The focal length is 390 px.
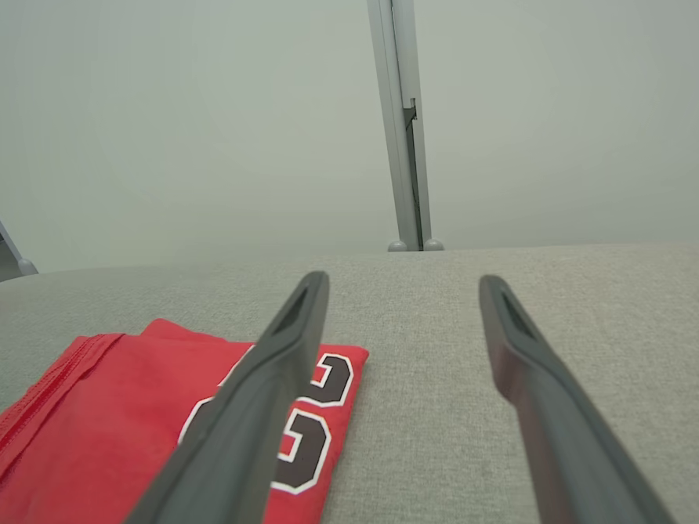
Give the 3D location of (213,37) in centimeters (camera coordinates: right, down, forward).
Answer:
(-22.2, -37.0, 66.3)

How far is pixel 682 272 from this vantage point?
1.005 feet

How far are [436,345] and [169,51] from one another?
701mm

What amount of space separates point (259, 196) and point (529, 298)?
60.0 centimetres

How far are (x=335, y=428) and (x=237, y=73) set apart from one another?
64.8cm

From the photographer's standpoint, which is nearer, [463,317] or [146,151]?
[463,317]

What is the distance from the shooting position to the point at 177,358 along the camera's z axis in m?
0.268

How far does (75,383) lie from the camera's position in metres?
0.270

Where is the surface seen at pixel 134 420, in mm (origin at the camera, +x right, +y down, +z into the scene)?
(-117, 87, 225)

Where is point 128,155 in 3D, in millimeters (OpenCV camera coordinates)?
(-437, -213, 825)

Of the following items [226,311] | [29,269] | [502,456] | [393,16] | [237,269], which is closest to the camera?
[502,456]

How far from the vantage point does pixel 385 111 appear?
63.9 cm

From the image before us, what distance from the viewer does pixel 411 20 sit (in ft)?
1.851

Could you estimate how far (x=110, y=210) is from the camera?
2.982 feet

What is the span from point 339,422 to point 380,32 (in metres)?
0.579

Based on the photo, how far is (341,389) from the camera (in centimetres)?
23.2

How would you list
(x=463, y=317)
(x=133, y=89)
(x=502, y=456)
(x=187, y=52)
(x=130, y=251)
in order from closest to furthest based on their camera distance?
(x=502, y=456)
(x=463, y=317)
(x=187, y=52)
(x=133, y=89)
(x=130, y=251)

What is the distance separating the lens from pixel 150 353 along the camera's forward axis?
275 millimetres

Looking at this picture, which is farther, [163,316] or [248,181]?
[248,181]

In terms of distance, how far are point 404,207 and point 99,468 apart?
1.965ft

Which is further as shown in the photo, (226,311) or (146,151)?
(146,151)

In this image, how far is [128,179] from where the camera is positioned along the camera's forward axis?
85.5 centimetres

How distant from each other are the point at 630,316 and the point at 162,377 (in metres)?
0.331
